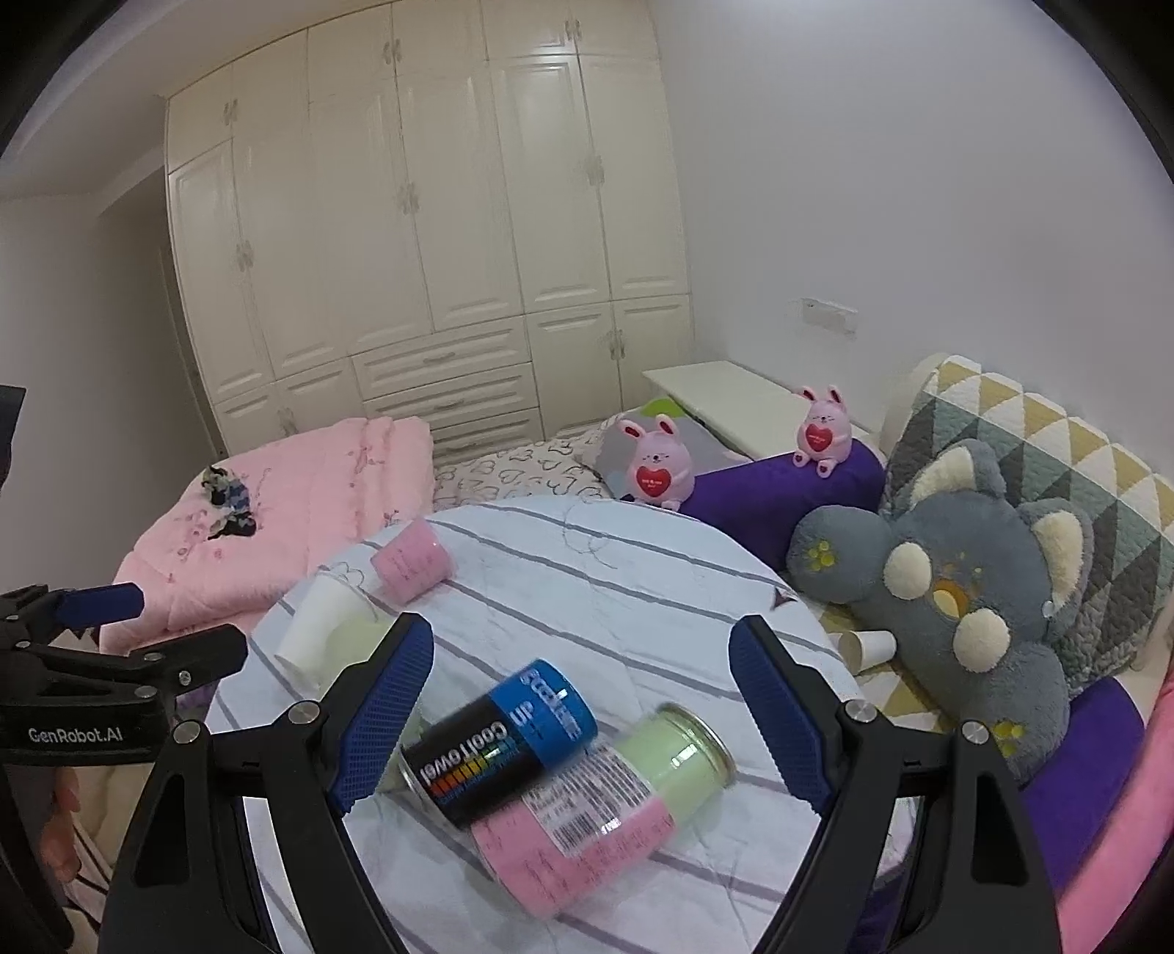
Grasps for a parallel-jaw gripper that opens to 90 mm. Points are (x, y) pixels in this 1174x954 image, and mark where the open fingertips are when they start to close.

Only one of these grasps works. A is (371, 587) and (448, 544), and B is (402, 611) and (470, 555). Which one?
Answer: A

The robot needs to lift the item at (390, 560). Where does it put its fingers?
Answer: [[379, 593], [444, 539]]

